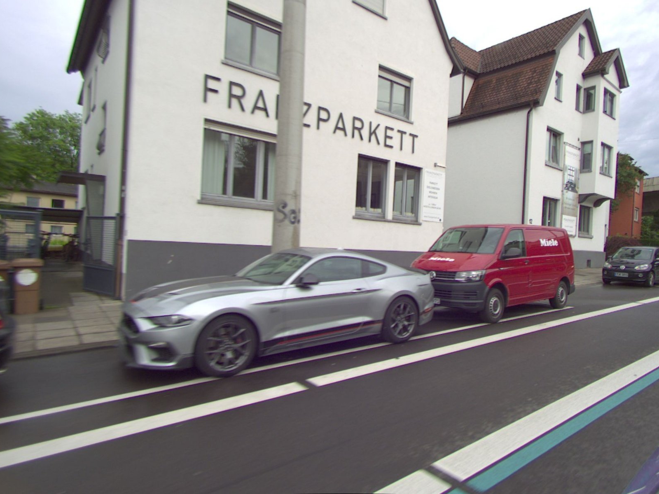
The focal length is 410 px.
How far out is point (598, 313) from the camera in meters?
8.74

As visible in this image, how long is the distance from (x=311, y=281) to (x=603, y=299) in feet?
32.7

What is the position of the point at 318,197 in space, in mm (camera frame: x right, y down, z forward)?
(-300, -1302, 11276)

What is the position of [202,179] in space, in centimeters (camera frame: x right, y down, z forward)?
(-292, -150, 956)

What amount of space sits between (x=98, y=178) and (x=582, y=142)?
71.5 ft

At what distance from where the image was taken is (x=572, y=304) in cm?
995

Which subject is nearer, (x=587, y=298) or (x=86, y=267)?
(x=86, y=267)

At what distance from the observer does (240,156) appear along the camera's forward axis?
46.0 feet

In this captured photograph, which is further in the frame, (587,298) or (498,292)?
(587,298)

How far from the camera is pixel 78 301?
8.48 m

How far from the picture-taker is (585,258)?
69.6 ft

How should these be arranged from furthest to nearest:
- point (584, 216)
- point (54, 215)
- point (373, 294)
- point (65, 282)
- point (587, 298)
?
point (584, 216) > point (54, 215) > point (587, 298) > point (65, 282) > point (373, 294)

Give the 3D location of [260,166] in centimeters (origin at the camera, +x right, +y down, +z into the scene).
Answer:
(-174, -195, 1037)

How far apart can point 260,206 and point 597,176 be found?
722 inches

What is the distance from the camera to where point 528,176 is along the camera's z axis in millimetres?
17913

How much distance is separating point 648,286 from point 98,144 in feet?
62.2

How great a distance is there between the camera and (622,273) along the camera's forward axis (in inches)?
596

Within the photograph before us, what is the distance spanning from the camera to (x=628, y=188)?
37077 mm

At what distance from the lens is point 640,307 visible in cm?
964

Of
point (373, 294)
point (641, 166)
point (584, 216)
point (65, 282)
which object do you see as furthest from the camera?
point (641, 166)

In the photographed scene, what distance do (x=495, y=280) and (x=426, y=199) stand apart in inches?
257

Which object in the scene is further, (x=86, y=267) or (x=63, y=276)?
(x=63, y=276)

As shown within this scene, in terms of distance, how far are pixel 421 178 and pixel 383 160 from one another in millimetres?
1790
